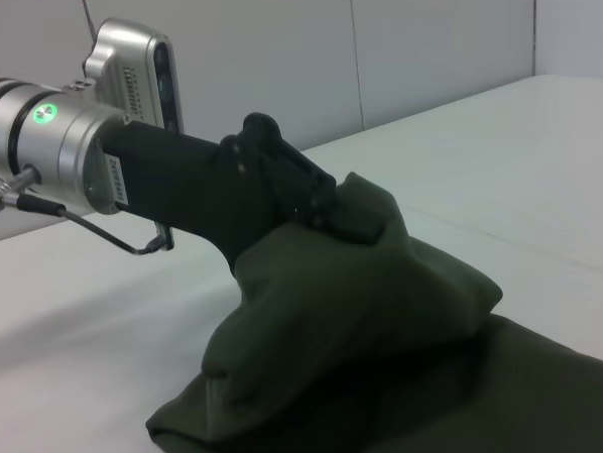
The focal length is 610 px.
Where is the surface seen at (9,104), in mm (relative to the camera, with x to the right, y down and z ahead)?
(-182, -76, 386)

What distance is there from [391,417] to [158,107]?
0.897ft

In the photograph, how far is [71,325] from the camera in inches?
20.61

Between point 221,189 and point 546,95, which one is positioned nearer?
point 221,189

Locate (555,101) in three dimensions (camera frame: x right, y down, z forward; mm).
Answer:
(406, -200, 984)

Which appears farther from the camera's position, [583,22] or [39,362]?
[583,22]

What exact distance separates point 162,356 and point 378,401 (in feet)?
0.561

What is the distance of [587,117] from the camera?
870 millimetres

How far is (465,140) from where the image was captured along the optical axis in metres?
0.859

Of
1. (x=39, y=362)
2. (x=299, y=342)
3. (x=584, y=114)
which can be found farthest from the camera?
(x=584, y=114)

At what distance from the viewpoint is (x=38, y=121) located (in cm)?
38.0

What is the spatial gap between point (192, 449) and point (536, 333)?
0.765 feet

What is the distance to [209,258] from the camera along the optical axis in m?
0.609

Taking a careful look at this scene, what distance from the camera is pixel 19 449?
38.0 centimetres

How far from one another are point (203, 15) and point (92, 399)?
21.97 inches

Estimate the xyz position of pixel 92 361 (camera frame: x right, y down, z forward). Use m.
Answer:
(-0.157, 0.102, 0.463)

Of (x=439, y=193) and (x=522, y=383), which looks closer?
(x=522, y=383)

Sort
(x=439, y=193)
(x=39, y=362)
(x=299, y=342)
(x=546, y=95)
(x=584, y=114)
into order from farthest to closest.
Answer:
1. (x=546, y=95)
2. (x=584, y=114)
3. (x=439, y=193)
4. (x=39, y=362)
5. (x=299, y=342)

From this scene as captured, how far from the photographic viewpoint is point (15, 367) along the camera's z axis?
473mm

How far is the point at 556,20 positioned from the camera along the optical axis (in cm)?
108.7

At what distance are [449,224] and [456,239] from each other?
0.123ft

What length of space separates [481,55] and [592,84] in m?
0.190

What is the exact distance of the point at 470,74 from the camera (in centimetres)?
109.3
